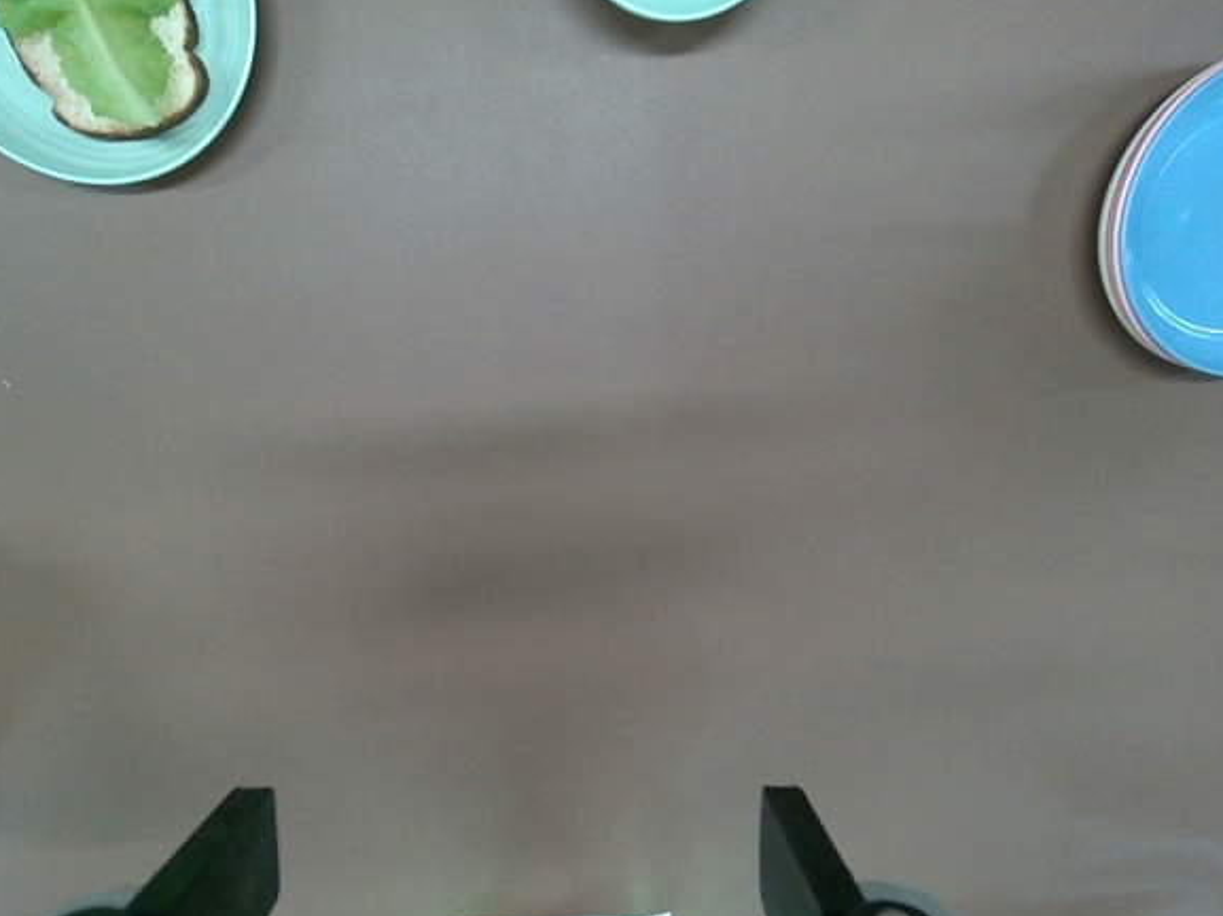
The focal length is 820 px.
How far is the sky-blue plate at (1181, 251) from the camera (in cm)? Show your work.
Actual size: about 16.1 cm
Edge pixels: (1180, 102), (1180, 363)
Size in pixels = 363 - 102 = 261 px
Depth = focal length * actual size / size in pixels = 820 * 16.1 / 261 = 50.6 cm
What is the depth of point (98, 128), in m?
0.478
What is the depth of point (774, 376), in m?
0.557
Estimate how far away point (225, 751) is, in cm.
62.5
